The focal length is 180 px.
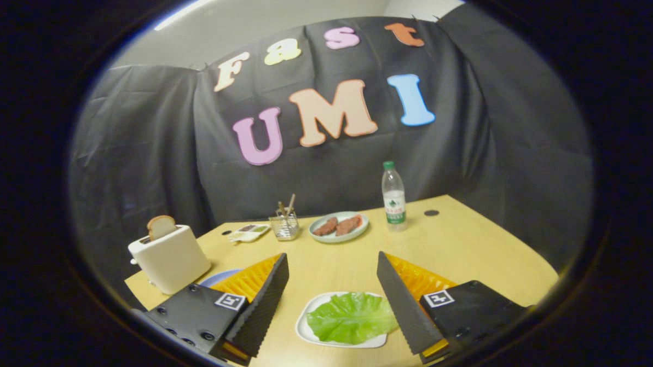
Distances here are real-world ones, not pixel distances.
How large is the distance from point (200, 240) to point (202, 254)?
1.349 feet

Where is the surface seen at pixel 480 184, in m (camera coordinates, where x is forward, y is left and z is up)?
(0.664, -0.780, 0.001)

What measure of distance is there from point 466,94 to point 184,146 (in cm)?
166.1

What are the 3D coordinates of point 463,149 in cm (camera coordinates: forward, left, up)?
(66.9, -65.6, 19.3)

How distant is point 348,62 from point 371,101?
30.2 cm

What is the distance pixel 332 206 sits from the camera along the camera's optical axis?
0.881m

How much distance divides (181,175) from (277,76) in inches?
34.56

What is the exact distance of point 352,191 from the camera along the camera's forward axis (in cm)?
84.7

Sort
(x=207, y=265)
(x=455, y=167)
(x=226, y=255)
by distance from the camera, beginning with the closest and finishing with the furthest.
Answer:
(x=207, y=265), (x=226, y=255), (x=455, y=167)

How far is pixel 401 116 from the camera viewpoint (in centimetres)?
73.4

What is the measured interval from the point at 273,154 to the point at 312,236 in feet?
1.821

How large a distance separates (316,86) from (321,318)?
3.275ft

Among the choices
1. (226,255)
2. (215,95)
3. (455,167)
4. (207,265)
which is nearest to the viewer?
(207,265)

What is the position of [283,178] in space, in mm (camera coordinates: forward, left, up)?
(906, 220, 29)

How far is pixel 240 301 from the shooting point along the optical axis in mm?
64

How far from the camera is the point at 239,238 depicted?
65.4 cm

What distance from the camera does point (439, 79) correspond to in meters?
0.632

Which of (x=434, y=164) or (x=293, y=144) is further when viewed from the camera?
(x=293, y=144)

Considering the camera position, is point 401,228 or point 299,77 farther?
point 299,77

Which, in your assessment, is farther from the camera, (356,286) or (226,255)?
(226,255)

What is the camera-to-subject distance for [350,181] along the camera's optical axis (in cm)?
84.2

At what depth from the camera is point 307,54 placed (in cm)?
75.8

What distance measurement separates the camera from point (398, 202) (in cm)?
47.6
